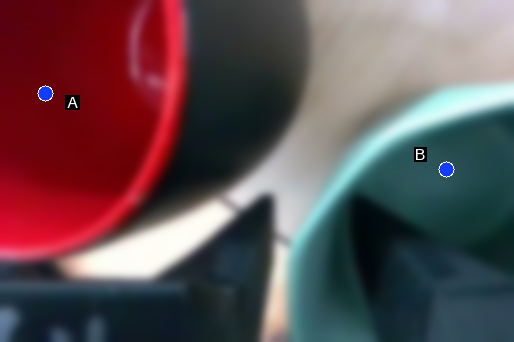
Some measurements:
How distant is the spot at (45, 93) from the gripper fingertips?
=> Roughly 0.101 m
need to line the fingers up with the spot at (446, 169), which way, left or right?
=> Right
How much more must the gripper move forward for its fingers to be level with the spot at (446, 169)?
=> Roughly 0.035 m
